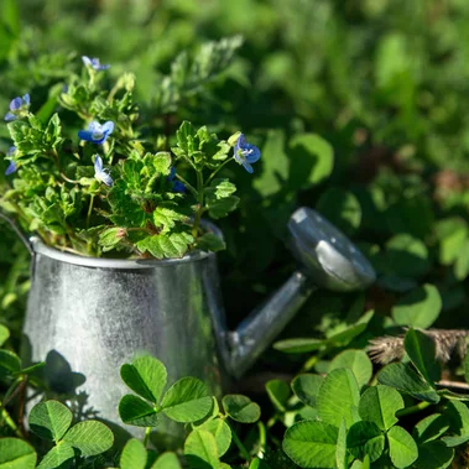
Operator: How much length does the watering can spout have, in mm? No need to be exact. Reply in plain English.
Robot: The longest side of the watering can spout is approximately 48 mm.
